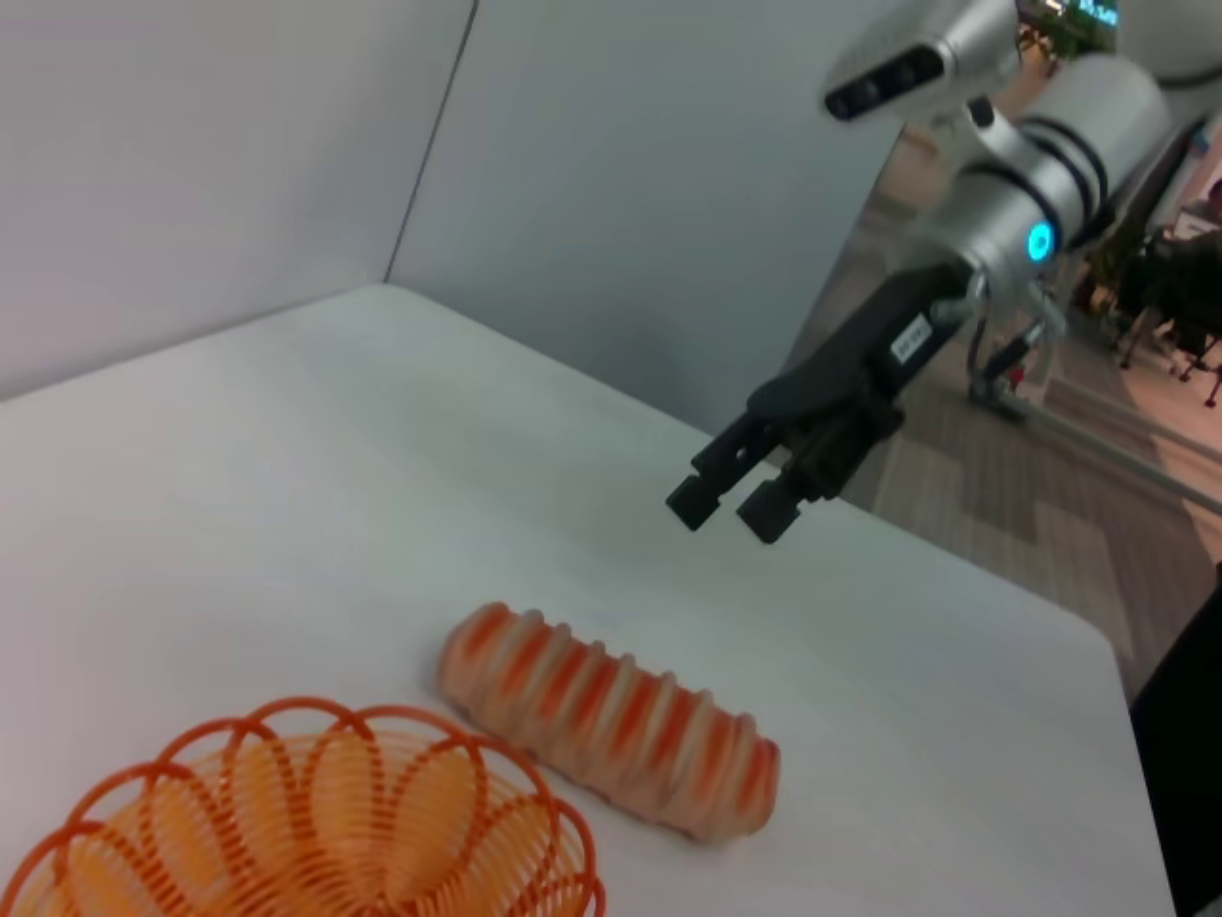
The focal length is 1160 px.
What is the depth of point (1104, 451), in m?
3.978
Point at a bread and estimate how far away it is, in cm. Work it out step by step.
Location: (611, 723)
Opposite edges: (448, 642), (774, 805)
Apparent size = sqrt((774 - 448)**2 + (805 - 642)**2) = 364 px
Physical size ~ 14.0 cm
Distance = focal length * physical size / apparent size = 1160 * 14.0 / 364 = 44.6 cm
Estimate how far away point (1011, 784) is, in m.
0.568
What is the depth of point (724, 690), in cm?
54.9
